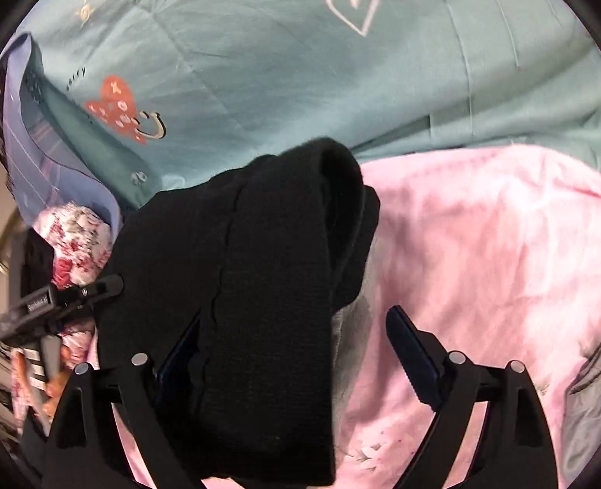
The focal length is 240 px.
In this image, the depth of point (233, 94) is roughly 206 mm.
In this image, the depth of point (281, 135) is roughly 239 mm.
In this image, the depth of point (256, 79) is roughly 186 mm.
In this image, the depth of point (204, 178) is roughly 345 mm.
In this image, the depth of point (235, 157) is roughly 292 mm.
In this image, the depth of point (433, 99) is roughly 147 mm.
